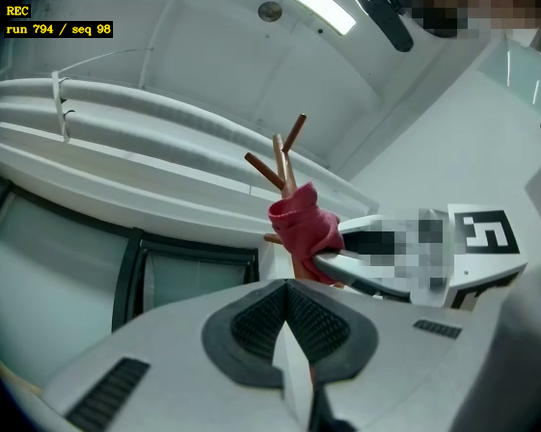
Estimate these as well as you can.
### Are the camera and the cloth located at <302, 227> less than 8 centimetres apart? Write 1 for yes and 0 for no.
0

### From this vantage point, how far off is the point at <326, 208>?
About 115.1 centimetres.

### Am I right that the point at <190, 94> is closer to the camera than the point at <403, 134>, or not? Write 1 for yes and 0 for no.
0

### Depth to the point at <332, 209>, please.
Maybe 119.1 centimetres.

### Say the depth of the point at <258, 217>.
Approximately 108.5 centimetres.

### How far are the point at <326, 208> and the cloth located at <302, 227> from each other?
Just about 111.5 centimetres.

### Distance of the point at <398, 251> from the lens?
About 10.7 centimetres.

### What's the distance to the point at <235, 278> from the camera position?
About 111.2 centimetres from the camera.

